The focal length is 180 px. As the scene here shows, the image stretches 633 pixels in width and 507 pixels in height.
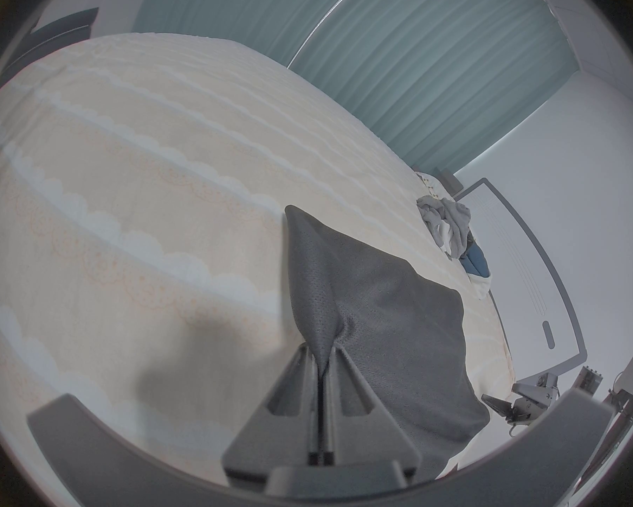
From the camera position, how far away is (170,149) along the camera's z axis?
11.0cm

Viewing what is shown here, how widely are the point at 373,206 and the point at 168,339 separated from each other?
29.3 cm

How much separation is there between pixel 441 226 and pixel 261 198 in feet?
1.82

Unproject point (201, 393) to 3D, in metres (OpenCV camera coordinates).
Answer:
(-0.052, 0.063, 0.061)

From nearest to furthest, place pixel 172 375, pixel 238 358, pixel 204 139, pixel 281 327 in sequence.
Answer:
pixel 172 375
pixel 238 358
pixel 281 327
pixel 204 139

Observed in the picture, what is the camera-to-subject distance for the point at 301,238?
0.12 meters

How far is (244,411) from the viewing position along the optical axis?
0.07 meters

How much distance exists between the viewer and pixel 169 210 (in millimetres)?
92

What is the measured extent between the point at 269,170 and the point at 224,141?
0.05m

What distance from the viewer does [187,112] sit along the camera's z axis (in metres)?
0.14

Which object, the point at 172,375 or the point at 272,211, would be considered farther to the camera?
the point at 272,211

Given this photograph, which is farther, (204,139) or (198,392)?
(204,139)

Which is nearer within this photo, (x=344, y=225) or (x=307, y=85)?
(x=344, y=225)

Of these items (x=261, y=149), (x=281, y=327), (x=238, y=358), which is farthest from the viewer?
(x=261, y=149)

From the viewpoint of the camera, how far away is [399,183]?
20.27 inches

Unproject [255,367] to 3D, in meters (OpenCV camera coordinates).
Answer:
(-0.032, 0.059, 0.083)

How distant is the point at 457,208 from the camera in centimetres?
50.3

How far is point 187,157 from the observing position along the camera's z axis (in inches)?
4.61

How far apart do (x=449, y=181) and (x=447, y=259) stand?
4.697ft

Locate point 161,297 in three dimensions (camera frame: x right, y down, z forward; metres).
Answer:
(-0.076, 0.021, 0.071)

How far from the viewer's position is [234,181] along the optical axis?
13.6 centimetres

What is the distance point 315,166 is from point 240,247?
0.17m
